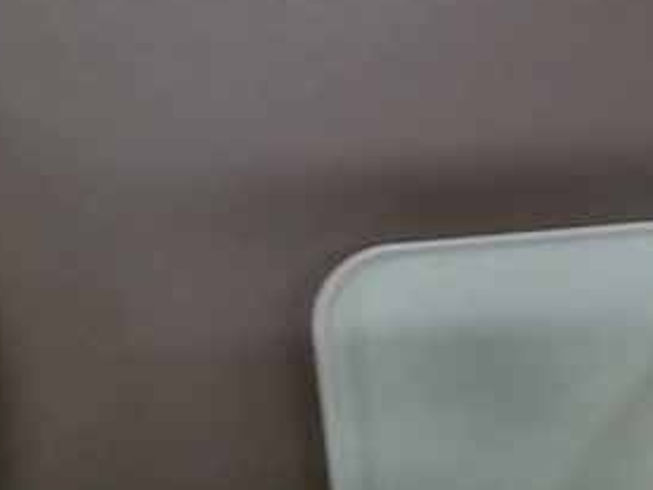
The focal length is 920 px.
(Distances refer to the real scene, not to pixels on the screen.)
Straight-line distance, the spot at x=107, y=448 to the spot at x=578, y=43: 256 mm.
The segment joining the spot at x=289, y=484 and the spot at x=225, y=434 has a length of 35 mm.
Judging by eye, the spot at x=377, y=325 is 378 mm from the camera.
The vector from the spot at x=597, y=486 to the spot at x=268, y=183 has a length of 191 mm.
